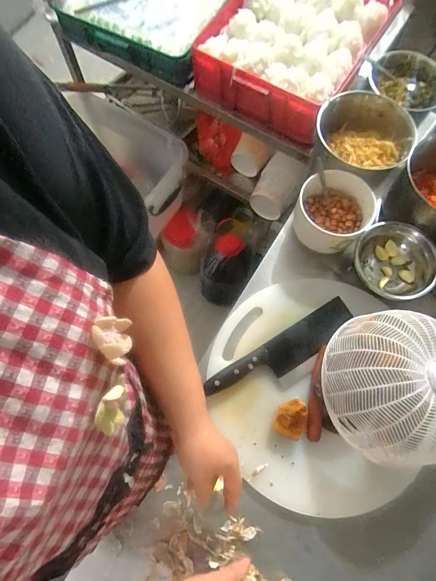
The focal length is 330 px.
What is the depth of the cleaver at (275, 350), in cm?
57.5
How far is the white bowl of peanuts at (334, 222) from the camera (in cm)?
62.8
